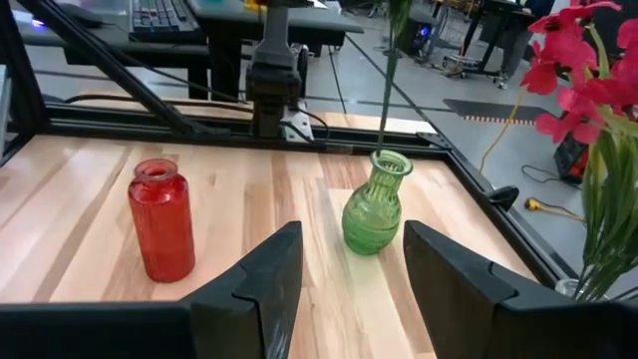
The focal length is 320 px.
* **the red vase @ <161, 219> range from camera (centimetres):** 29.2
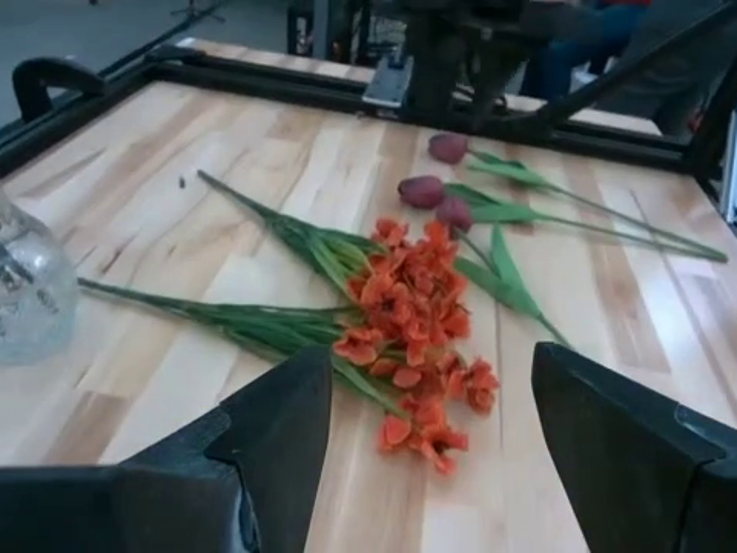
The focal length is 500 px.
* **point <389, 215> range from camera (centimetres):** 48.0
